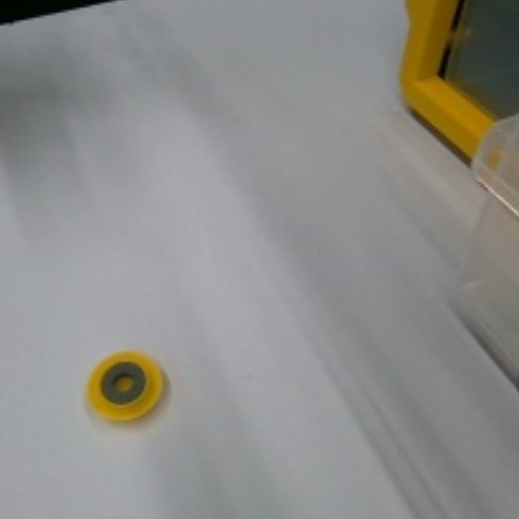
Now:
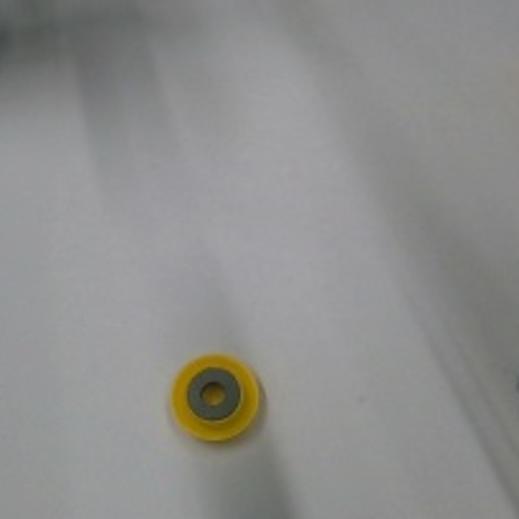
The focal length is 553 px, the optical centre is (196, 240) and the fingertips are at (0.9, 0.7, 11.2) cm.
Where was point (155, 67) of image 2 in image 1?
[70, 130]
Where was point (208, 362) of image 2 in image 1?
[118, 358]
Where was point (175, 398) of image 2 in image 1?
[91, 388]
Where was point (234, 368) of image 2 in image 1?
[140, 361]
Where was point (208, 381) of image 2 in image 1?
[119, 372]
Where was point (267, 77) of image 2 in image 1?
[166, 133]
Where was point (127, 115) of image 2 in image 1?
[46, 168]
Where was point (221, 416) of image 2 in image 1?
[130, 399]
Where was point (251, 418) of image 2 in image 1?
[156, 400]
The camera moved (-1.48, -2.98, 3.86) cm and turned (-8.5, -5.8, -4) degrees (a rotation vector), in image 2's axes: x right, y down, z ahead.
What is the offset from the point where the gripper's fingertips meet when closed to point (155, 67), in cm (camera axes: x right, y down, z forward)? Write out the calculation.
Same point in image 1: (70, 130)
Lens distortion: small
Corrected for the turn = (70, 130) rotated by (8.5, 5.8, 4) degrees = (135, 37)
Shift in y = 37 − 67 = -30 px
Pixels from centre = 37 − 240 = -203 px
Depth = (focal length × move down − pixels from centre × move ahead) ÷ shift = (553 × (-2.98) − (-203) × 3.86) ÷ (-30) = (-1647.94 − (-783.58)) ÷ (-30) = -864.36 ÷ (-30) = 28.8 cm
Right of the camera = (x − centre x) × depth ÷ focal length = (155 − 196) × 28.8 ÷ 553 = -2.1 cm
Down from the camera = (y − centre y) × depth ÷ focal length = (67 − 240) × 28.8 ÷ 553 = -9.0 cm
Offset = (right, down, depth) − fingertips = (-2.1, -9.0, 28.8) − (0.9, 0.7, 11.2) = (-3.0, -9.7, 17.6) cm
If I closed now, would that point be between the fingertips? no
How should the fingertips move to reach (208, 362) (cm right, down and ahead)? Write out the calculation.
Same point in image 1: (118, 358)
Lens distortion: small
Corrected for the turn = (118, 358) rotated by (8.5, 5.8, 4) degrees = (171, 270)
Shift in y = 270 − 362 = -92 px
Pixels from centre = 270 − 240 = 30 px
Depth = (focal length × move down − pixels from centre × move ahead) ÷ shift = (553 × (-2.98) − 30 × 3.86) ÷ (-92) = (-1647.94 − 115.8) ÷ (-92) = -1763.74 ÷ (-92) = 19.2 cm
Right of the camera = (x − centre x) × depth ÷ focal length = (208 − 196) × 19.2 ÷ 553 = 0.4 cm
Down from the camera = (y − centre y) × depth ÷ focal length = (362 − 240) × 19.2 ÷ 553 = 4.2 cm
Offset = (right, down, depth) − fingertips = (0.4, 4.2, 19.2) − (0.9, 0.7, 11.2) = (-0.5, 3.5, 8.0) cm
If I closed now, would that point be between the fingertips? no
